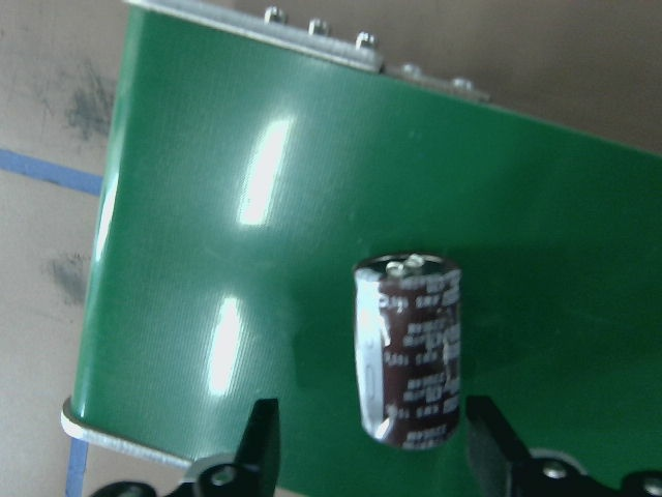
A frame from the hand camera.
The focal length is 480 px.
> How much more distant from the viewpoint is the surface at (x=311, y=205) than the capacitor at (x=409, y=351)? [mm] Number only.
26
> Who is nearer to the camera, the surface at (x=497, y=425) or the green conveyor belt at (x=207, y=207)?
surface at (x=497, y=425)
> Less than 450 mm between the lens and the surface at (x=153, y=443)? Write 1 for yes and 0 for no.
1
